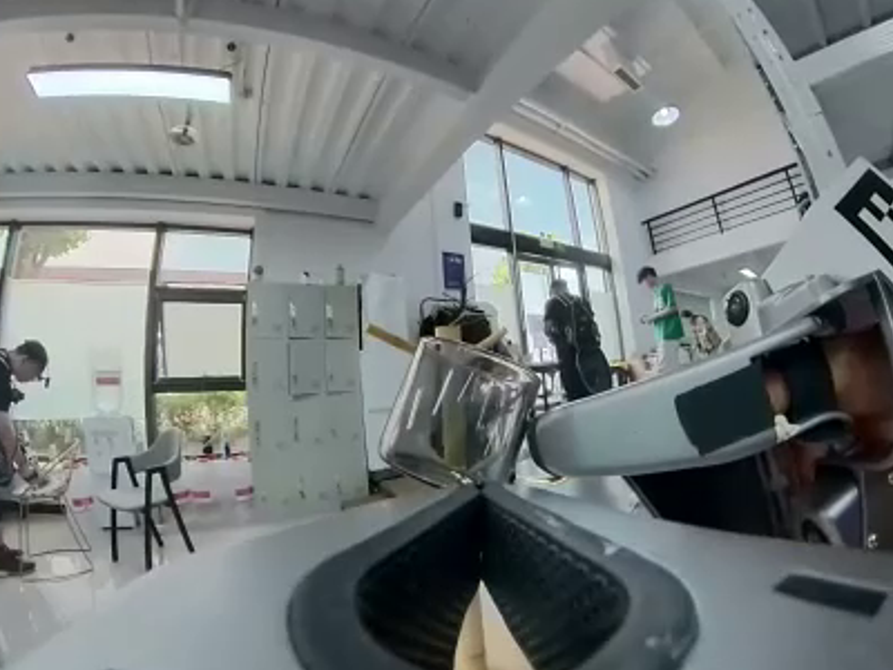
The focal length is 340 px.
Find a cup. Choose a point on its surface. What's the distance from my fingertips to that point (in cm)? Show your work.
Where the fingertips would meet: pixel (496, 474), depth ≈ 11.0 cm
Cup: pixel (458, 409), depth ≈ 11.4 cm
Ahead = object depth − fingertip depth = 11.4 − 11.0 = 0.4 cm
Right of the fingertips ≈ -1.3 cm
Down from the fingertips ≈ -2.2 cm
Total distance = √(ahead² + right² + down²) = √(0.4² + (-1.3)² + (-2.2)²) = 2.6 cm
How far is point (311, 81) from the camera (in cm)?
180.1
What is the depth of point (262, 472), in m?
2.155
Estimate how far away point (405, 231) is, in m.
3.694
